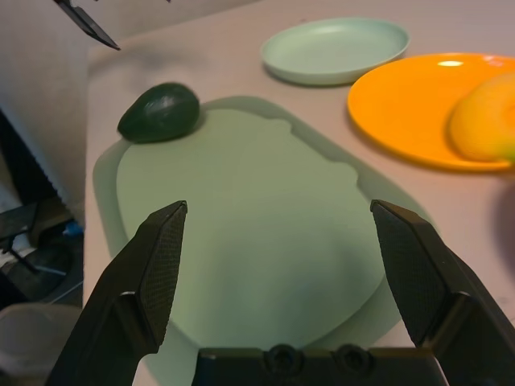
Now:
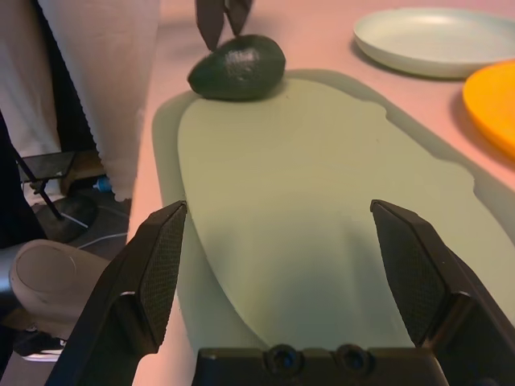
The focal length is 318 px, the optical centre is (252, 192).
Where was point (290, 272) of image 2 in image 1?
[216, 283]
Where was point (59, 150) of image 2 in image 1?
[20, 205]
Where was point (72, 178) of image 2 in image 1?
[39, 229]
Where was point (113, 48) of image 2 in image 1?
[53, 96]
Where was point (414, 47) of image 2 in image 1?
[315, 58]
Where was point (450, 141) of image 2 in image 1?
[341, 143]
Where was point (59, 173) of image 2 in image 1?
[25, 227]
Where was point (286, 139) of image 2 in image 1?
[208, 169]
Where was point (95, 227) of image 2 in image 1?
[73, 274]
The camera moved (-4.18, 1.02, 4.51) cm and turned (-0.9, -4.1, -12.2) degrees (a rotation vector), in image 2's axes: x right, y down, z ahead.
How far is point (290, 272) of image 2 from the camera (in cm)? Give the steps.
Match in image 1: (216, 283)
Lens distortion: small
With the camera's turn undone = (216, 283) rotated by (0.9, 4.1, 12.2) degrees = (221, 270)
Shift in x = 221 − 290 = -69 px
Pixels from centre = 221 − 252 = -31 px
Depth = (focal length × move right − pixels from centre × move ahead) ÷ shift = (318 × (-4.18) − (-31) × 4.51) ÷ (-69) = (-1329.24 − (-139.81)) ÷ (-69) = -1189.43 ÷ (-69) = 17.2 cm
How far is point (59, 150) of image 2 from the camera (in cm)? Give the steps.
Match in image 1: (20, 205)
Lens distortion: small
With the camera's turn undone = (20, 205) rotated by (0.9, 4.1, 12.2) degrees = (56, 155)
Shift in y = 155 − 150 = 5 px, too small to triangulate
Depth by eye ≈ 114.3 cm
